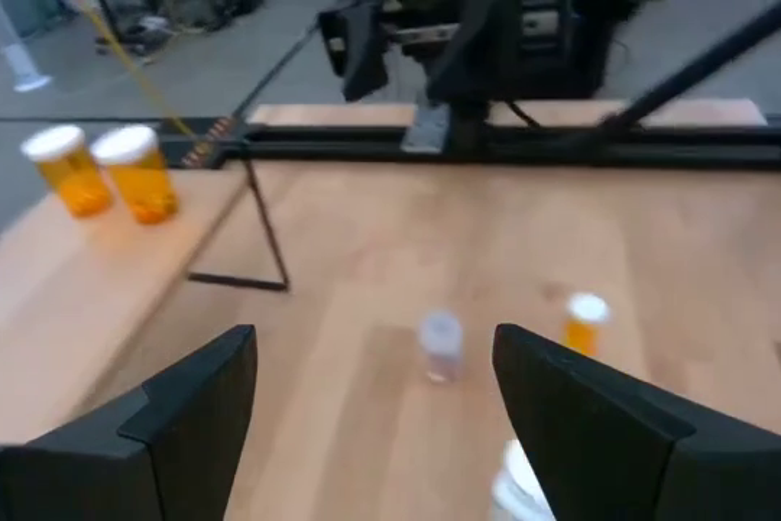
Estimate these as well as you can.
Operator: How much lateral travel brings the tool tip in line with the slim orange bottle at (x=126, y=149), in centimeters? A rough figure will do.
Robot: 16cm left.
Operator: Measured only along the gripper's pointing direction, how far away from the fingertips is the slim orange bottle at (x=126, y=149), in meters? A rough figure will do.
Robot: Around 0.25m.
